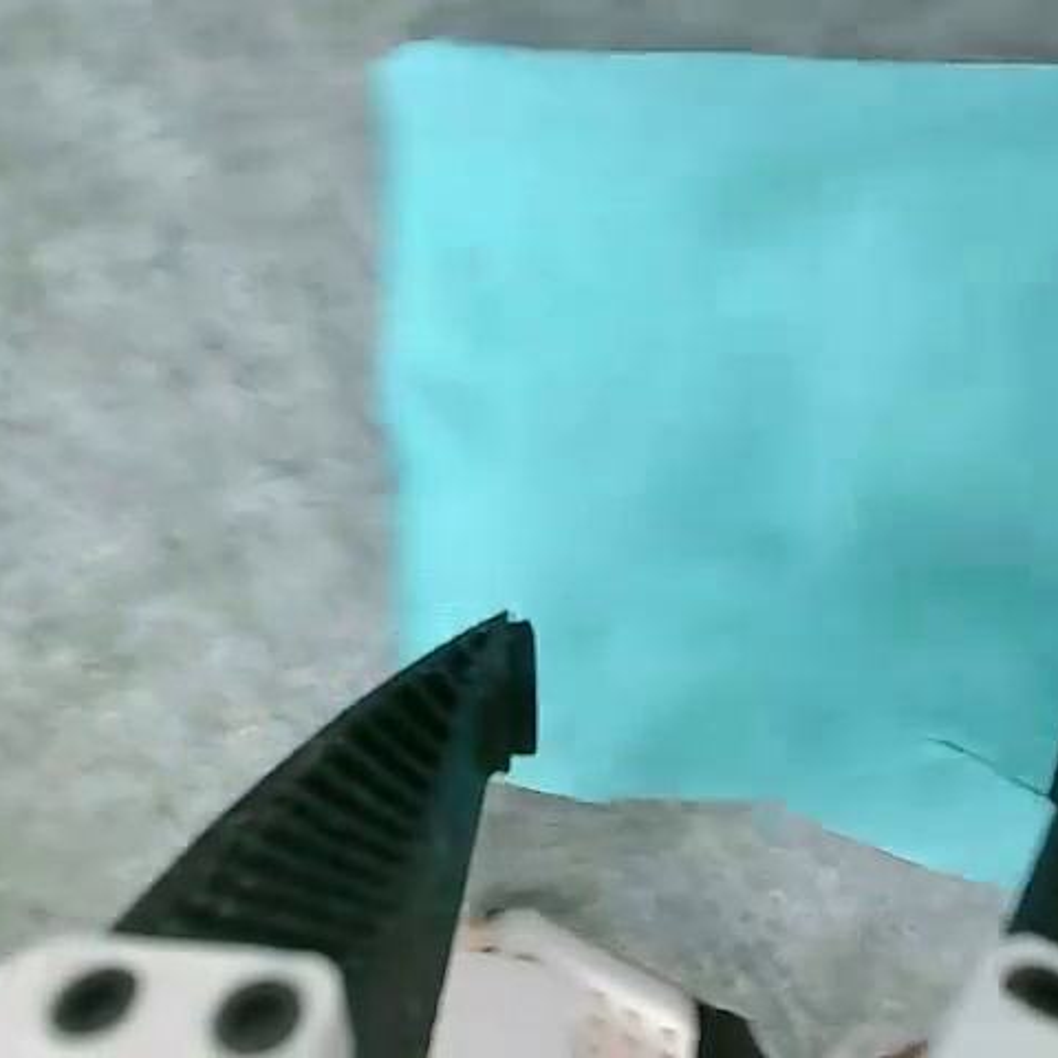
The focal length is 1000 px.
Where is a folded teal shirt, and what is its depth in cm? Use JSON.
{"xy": [787, 329], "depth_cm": 19.3}
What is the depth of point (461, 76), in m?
0.18
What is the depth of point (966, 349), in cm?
18.7
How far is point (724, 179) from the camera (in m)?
0.18
